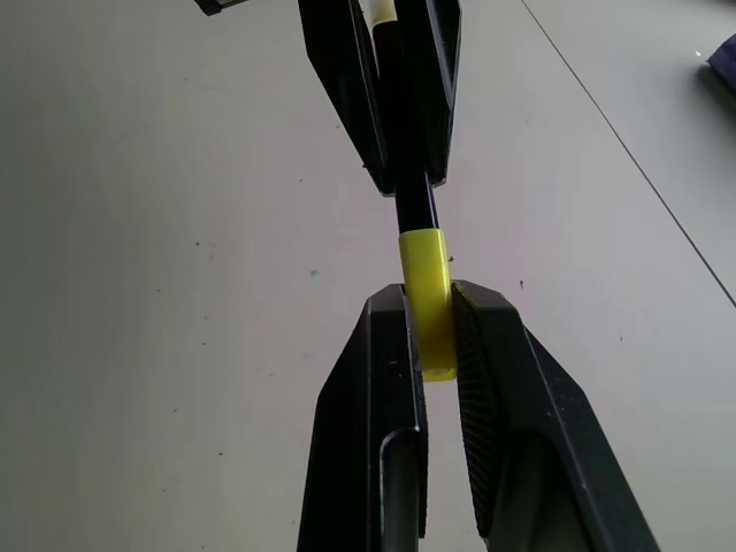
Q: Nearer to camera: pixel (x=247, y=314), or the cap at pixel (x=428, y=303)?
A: The cap at pixel (x=428, y=303)
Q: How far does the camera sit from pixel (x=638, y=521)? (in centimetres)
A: 5.3 cm
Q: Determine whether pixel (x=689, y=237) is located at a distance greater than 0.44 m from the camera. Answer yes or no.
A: No
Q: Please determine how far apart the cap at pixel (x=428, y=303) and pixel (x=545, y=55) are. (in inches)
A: 13.5 in
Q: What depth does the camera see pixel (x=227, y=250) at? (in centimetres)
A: 22.4 cm
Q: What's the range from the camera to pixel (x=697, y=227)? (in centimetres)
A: 27.1 cm
